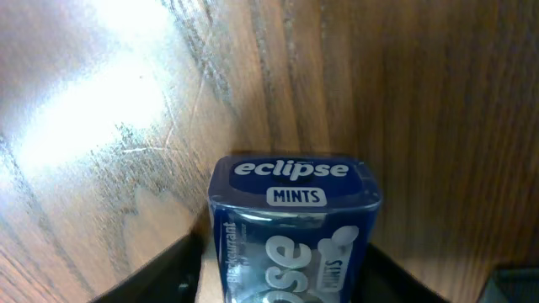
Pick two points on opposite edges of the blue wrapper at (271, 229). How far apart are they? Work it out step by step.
Physical size ~ 3.7 cm
Opposite edges: (213, 229), (370, 229)
Size in pixels = 370 - 213 = 157 px
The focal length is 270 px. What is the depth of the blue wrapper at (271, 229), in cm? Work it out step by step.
Depth = focal length * physical size / size in pixels = 270 * 3.7 / 157 = 6.4 cm
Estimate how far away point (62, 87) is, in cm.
6.9
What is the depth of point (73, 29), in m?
0.062
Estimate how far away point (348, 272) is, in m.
0.069
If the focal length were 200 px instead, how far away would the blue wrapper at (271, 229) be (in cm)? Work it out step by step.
Depth = focal length * physical size / size in pixels = 200 * 3.7 / 157 = 4.7 cm
